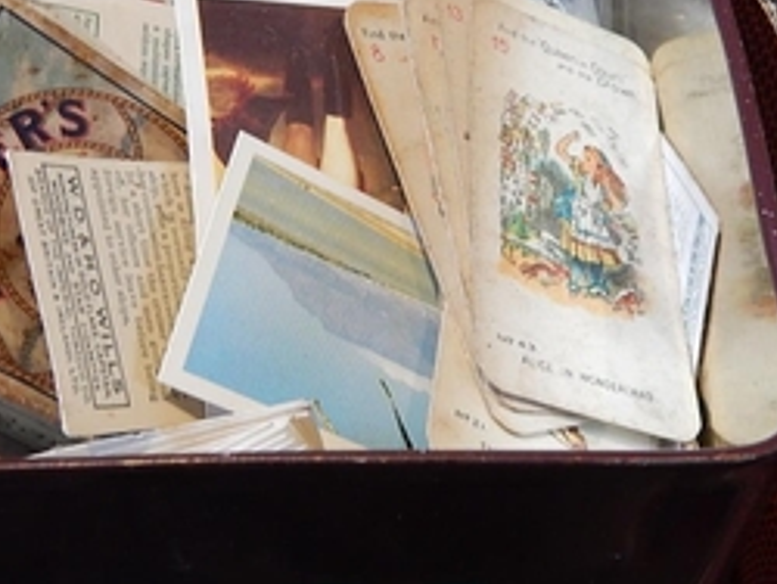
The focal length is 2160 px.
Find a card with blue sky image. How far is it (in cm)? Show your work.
Pixel: (309, 305)
Opposite edges: (222, 184), (418, 448)
Apparent span = sqrt((418 - 222)^2 + (448 - 184)^2) = 329 px
Real span ≈ 5.2 cm
Depth = focal length * real span / apparent span = 2160 * 5.2 / 329 = 34.1 cm
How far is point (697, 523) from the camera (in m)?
0.303
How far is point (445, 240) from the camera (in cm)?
35.2
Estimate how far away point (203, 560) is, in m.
0.304
